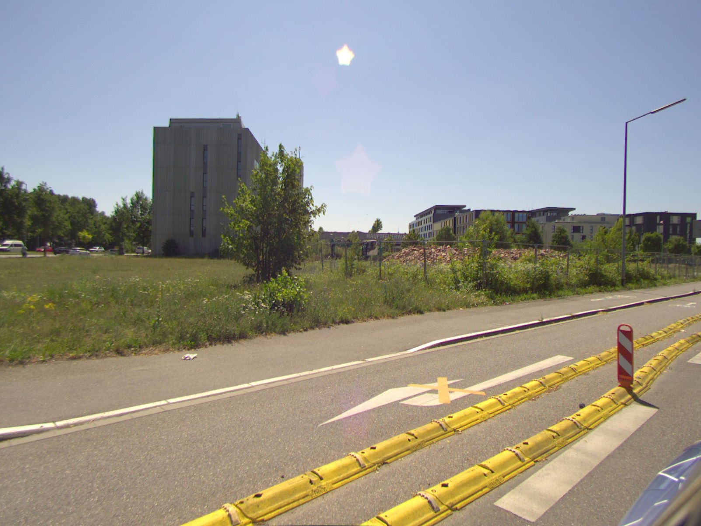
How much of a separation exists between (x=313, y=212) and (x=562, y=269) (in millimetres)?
11107

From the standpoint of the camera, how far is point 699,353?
7441mm

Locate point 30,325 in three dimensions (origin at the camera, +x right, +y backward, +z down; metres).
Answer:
(-5.11, -6.65, 0.96)

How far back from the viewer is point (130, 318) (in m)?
7.81

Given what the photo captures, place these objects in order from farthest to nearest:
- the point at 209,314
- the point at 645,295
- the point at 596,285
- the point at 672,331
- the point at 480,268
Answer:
the point at 596,285 → the point at 645,295 → the point at 480,268 → the point at 672,331 → the point at 209,314

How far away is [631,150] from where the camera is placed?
23.2 metres

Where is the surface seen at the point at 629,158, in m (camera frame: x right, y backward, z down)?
(14.14, -22.98, -5.13)

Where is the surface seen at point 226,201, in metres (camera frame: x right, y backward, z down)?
(-4.85, -16.68, -2.30)

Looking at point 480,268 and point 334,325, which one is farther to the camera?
point 480,268

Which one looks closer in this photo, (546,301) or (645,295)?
(546,301)

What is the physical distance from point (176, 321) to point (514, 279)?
40.1 ft

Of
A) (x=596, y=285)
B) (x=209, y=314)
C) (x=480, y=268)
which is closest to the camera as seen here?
(x=209, y=314)

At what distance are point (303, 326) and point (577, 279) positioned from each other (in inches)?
635

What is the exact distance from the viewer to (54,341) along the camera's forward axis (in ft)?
20.0

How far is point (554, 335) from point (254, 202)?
1154cm

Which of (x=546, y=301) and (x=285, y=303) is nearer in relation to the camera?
(x=285, y=303)

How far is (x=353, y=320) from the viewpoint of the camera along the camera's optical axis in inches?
374

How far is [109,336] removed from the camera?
661 cm

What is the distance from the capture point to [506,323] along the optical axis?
9.92 metres

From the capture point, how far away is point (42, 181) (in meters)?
58.5

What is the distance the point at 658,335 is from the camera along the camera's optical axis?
29.1 feet

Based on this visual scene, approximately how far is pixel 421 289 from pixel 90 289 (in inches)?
410

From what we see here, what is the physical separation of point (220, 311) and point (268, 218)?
8926 millimetres
